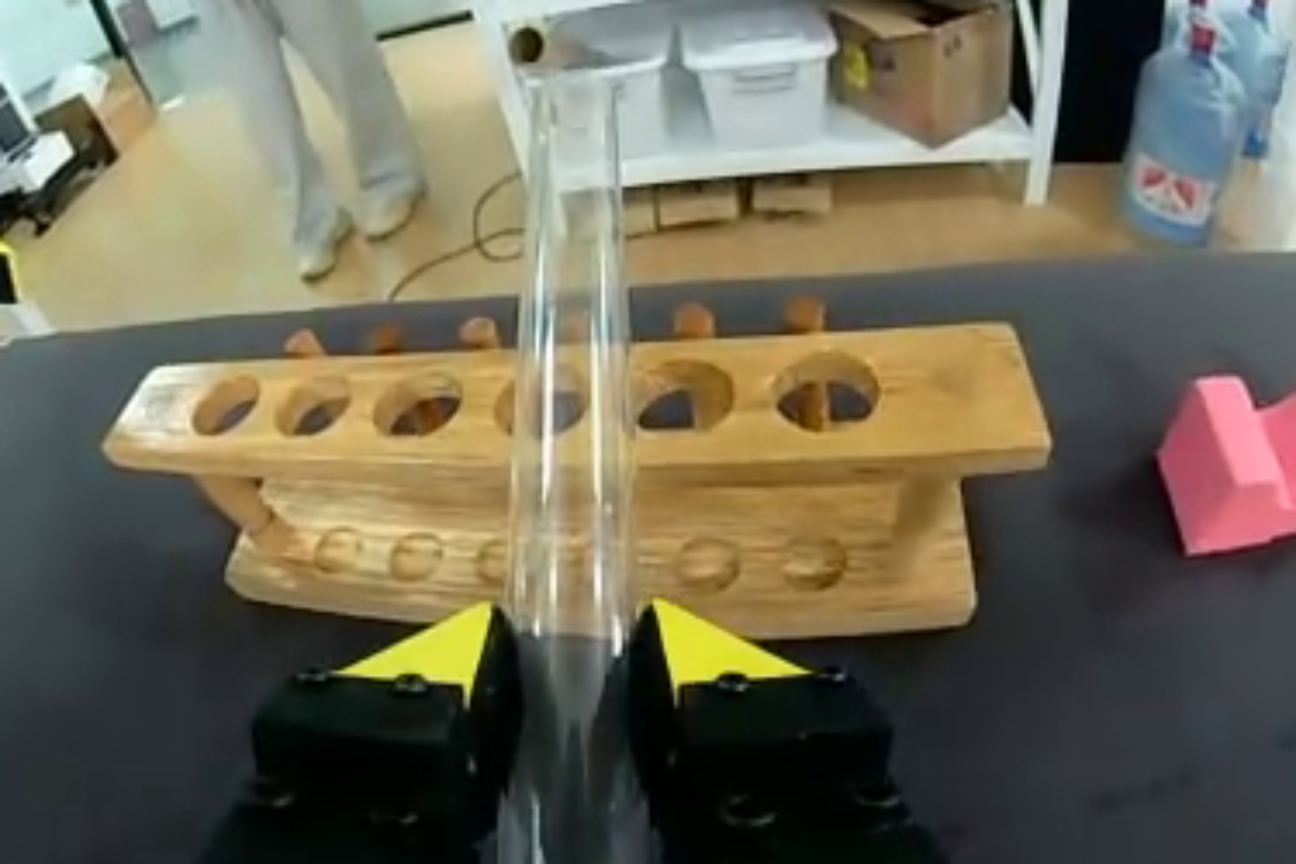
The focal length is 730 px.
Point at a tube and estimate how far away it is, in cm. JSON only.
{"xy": [575, 817], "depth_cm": 8.9}
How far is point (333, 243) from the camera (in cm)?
186.4
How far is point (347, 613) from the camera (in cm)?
22.1
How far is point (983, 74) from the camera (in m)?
1.31
